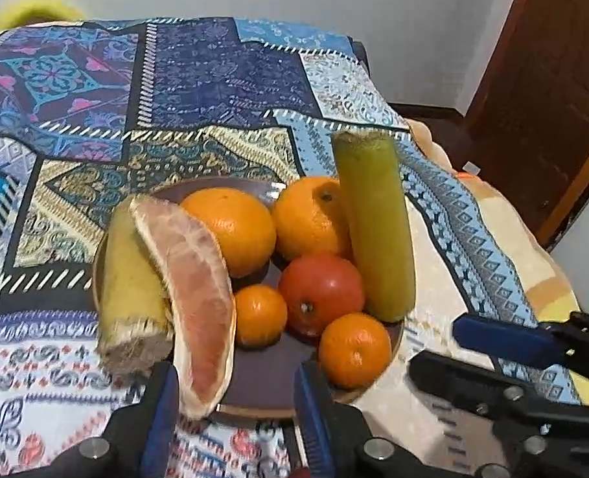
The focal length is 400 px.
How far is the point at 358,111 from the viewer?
18.78 inches

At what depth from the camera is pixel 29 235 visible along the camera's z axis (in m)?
0.226

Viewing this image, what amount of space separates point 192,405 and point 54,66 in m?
0.404

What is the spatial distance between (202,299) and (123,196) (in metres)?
0.155

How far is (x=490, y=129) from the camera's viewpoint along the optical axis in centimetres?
192.3

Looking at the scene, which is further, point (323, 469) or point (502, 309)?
point (502, 309)

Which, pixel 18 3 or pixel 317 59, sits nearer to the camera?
pixel 317 59

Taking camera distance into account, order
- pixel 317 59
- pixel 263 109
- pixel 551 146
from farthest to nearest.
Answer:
pixel 551 146 > pixel 317 59 > pixel 263 109

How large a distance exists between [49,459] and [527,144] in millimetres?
2147

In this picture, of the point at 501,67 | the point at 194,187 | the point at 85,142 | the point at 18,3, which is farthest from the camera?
the point at 501,67

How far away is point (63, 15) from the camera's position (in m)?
0.898

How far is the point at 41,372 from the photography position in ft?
0.537

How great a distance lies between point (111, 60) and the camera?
406 millimetres

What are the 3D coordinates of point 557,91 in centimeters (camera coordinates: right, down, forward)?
(128.8, -72.4, 152.1)

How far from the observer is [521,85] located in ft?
5.554

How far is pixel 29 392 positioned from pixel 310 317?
153 mm

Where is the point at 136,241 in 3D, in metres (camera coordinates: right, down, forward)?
(-0.079, 0.000, 0.190)

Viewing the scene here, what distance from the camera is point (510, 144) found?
1829 millimetres

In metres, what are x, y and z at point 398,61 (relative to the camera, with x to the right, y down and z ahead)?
(0.501, -0.828, 1.692)

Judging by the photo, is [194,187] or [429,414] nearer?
[429,414]

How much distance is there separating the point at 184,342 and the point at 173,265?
0.122 ft

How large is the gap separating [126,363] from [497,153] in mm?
2164

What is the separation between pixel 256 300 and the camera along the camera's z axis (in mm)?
201
